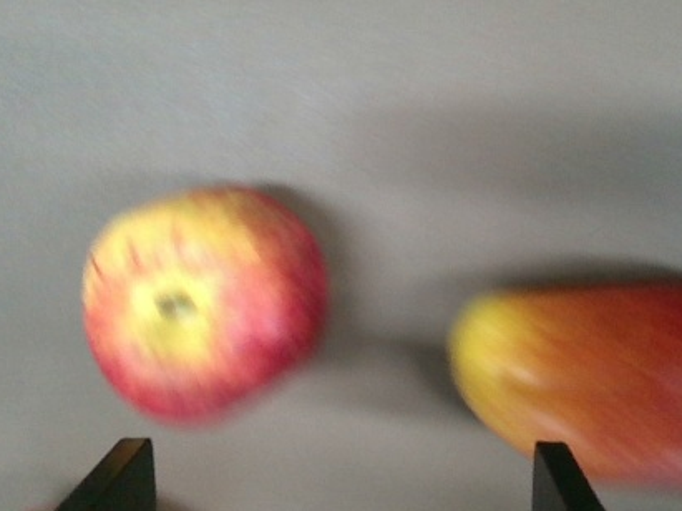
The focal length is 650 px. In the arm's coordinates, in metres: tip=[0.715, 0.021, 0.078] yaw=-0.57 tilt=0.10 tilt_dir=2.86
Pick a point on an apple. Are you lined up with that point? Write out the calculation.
Apple: pixel (203, 279)
Where the gripper would land: (375, 373)
Gap right in the image ≈ -0.039 m
Gap up in the image ≈ 0.048 m
Image right, in the arm's axes = (cos(yaw), sin(yaw)) = (cos(-0.57), sin(-0.57)) = (0.842, -0.540)
Image up, in the arm's axes = (-sin(yaw), cos(yaw)) = (0.540, 0.842)
Move = gap right × image right + gap up × image up = -0.039 × (0.842, -0.540) + 0.048 × (0.540, 0.842) = (-0.007, 0.061) m
Goal = tip + move = (0.715, 0.021) + (-0.007, 0.061) = (0.708, 0.082) m
Distance to move = √((-0.007)² + 0.061²) = 0.061 m
Lined up (within 0.02 m)? 0.061 ≥ 0.02, so no
